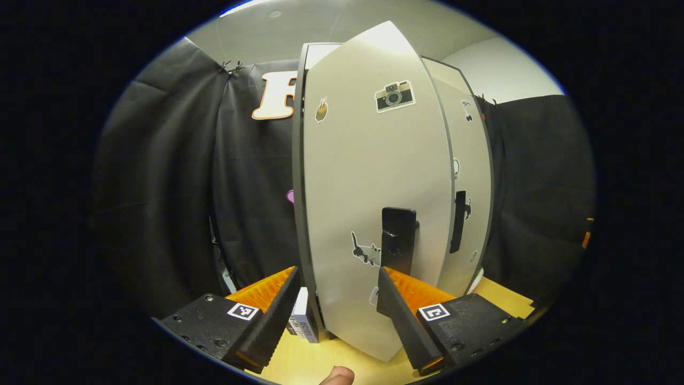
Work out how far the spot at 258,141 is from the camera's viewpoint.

23.9 in

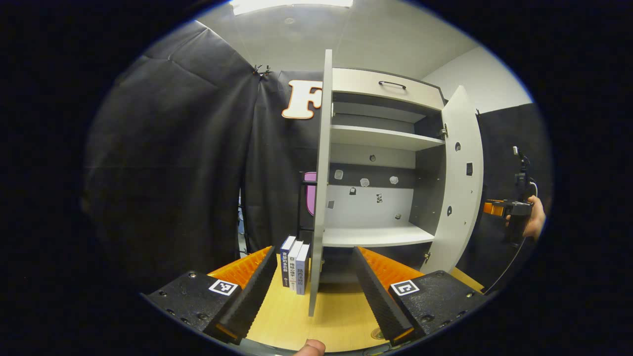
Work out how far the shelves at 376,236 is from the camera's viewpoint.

21.9 in

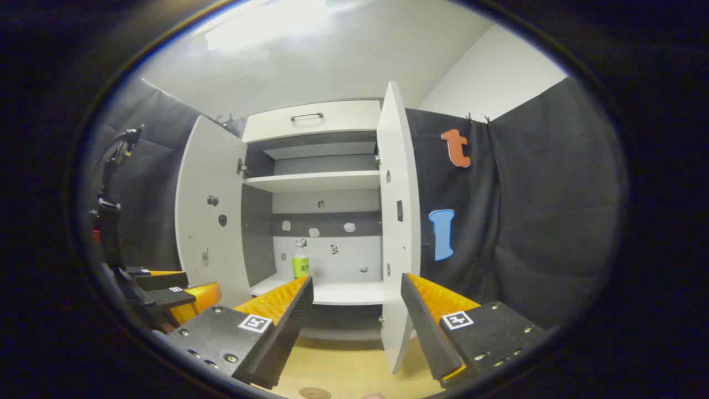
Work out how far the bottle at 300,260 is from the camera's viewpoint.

22.7 in

